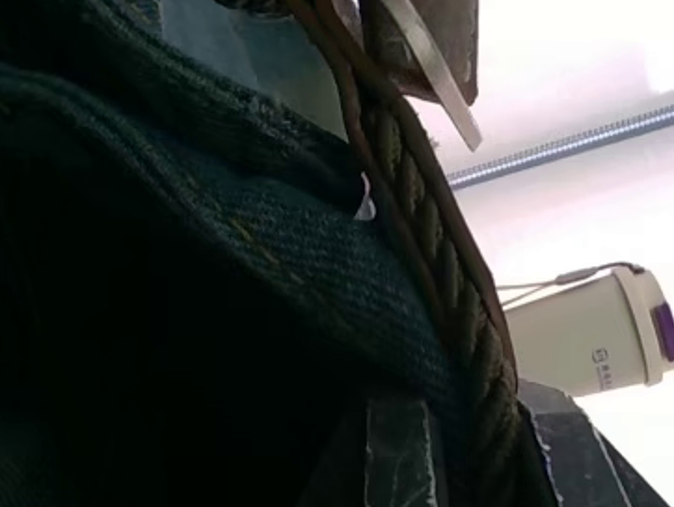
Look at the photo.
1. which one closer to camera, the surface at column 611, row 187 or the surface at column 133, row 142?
the surface at column 133, row 142
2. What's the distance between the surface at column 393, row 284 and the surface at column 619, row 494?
approx. 0.032 m
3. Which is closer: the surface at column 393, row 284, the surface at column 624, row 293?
the surface at column 393, row 284
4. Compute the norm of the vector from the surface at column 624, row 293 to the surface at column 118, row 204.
approx. 0.461 m
